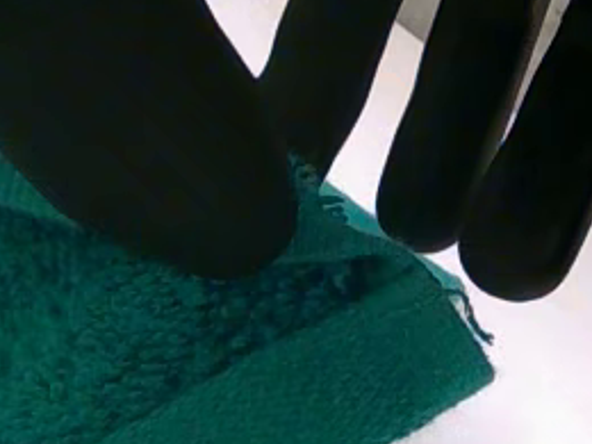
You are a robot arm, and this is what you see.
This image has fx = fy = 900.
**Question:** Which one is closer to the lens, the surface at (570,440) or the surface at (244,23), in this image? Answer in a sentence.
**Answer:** When the surface at (570,440) and the surface at (244,23) are compared by distance to the camera, the closer is the surface at (570,440).

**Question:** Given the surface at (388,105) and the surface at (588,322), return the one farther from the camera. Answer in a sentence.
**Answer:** Between the surface at (388,105) and the surface at (588,322), the greater distance from the camera belongs to the surface at (388,105).

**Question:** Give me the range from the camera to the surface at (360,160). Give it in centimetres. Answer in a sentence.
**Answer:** In camera coordinates, the surface at (360,160) has a depth of 44.8 centimeters.

